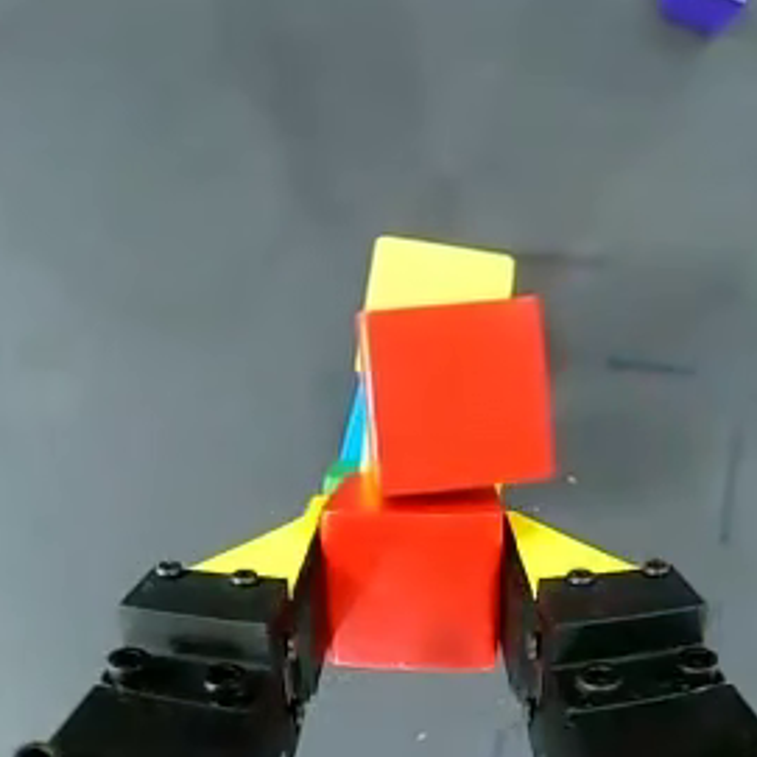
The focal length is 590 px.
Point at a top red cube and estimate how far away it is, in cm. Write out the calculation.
Location: (456, 370)
Edges: (450, 306), (467, 487)
Size in the image = √((467 − 450)² + (487 − 306)²) = 182 px
Actual size ≈ 2.9 cm
Depth = focal length × actual size / size in the image = 590 × 2.9 / 182 = 9.4 cm
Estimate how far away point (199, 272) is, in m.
0.211
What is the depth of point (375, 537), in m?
0.089
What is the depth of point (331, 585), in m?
0.088
